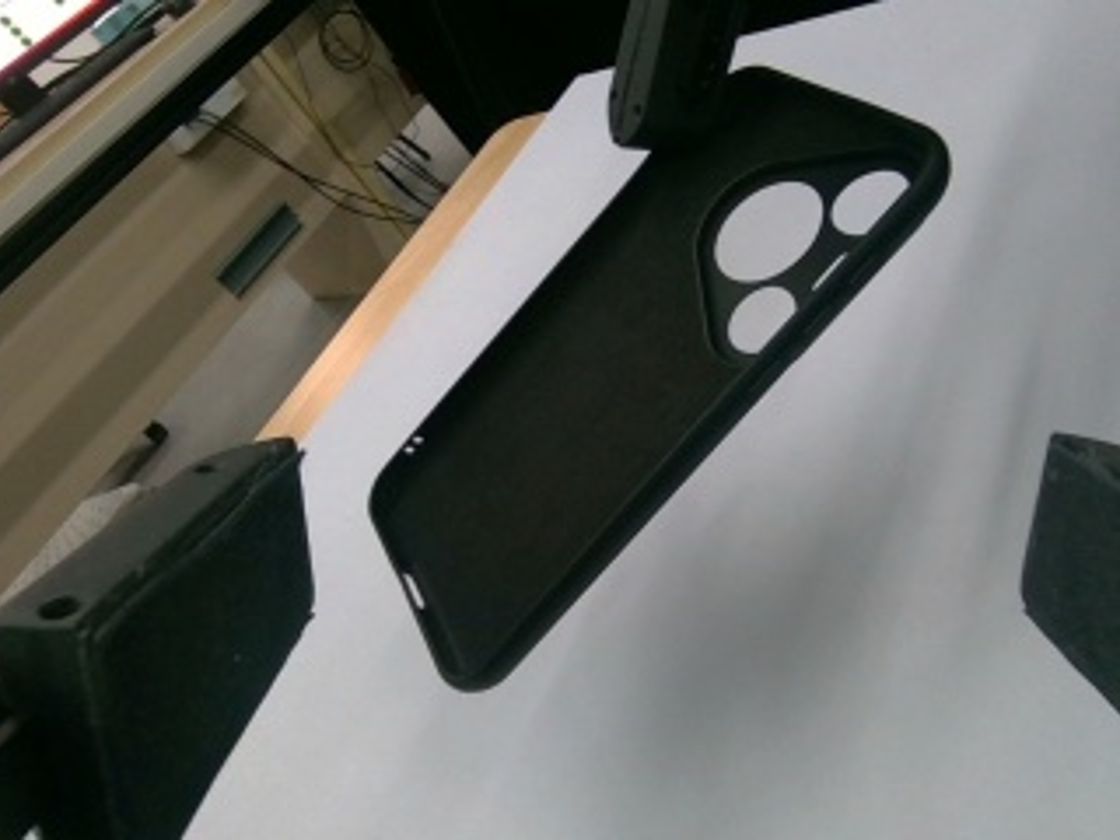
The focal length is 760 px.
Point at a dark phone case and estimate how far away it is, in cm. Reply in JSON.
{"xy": [610, 386], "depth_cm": 19.4}
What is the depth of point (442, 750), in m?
0.277
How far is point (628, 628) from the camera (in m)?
0.273
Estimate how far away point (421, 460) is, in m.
0.224
